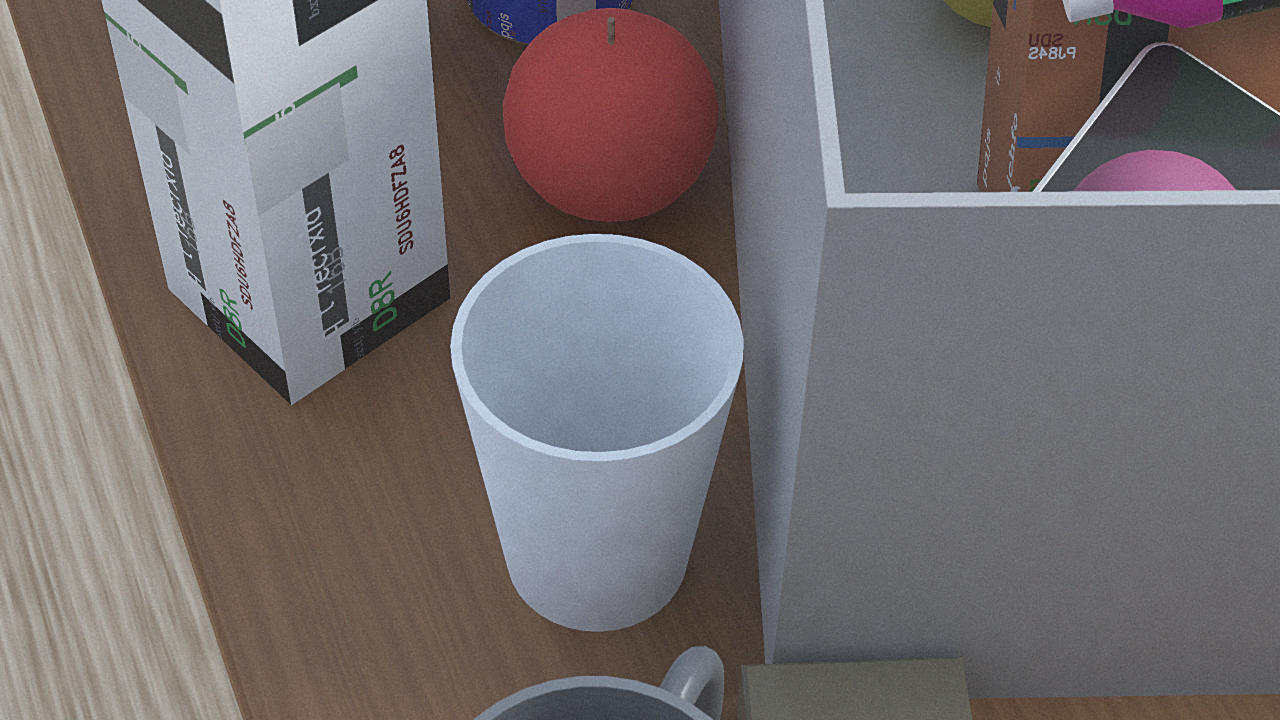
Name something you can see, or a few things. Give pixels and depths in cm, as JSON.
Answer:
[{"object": "cup", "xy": [597, 386], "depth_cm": 68.2}]

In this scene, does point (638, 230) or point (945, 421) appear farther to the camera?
point (638, 230)

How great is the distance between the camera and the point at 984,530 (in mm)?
598

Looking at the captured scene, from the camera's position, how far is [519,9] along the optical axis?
82.6cm

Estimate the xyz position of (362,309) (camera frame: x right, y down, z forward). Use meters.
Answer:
(-0.092, -0.017, 0.730)

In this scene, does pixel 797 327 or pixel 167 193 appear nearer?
pixel 797 327

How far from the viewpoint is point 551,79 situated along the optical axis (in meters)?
0.74

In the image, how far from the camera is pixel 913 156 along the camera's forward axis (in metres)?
0.81

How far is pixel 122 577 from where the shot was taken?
1713 millimetres

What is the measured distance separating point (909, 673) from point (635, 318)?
0.13 metres

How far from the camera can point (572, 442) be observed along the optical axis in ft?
2.29

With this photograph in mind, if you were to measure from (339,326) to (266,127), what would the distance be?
0.10m

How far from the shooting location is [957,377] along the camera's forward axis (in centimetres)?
54.5

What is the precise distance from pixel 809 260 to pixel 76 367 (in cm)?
140.4

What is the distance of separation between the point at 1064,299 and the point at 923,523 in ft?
0.32

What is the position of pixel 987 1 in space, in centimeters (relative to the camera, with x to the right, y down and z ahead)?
(12.9, -13.3, 81.5)

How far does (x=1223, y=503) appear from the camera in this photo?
0.59 meters

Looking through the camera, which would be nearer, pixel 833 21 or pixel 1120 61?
pixel 1120 61
